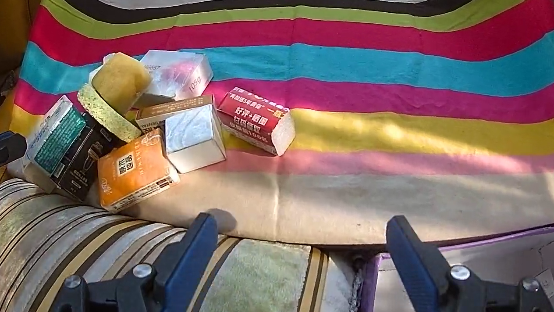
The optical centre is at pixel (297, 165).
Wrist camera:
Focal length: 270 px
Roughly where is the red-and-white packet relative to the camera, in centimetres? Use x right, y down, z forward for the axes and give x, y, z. [-3.1, -1.7, 19.6]
